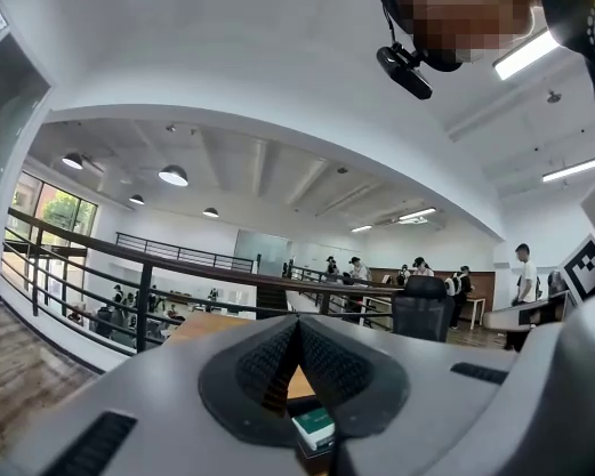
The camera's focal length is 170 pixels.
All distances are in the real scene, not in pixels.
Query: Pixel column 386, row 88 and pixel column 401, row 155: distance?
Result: 3.7 feet
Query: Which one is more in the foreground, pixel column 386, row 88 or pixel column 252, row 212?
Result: Pixel column 386, row 88
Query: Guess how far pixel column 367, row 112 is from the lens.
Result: 5.1 feet
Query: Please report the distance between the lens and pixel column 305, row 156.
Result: 12.7 feet
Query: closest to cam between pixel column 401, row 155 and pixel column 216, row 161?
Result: Pixel column 401, row 155
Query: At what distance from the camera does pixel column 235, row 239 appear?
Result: 19.3 feet
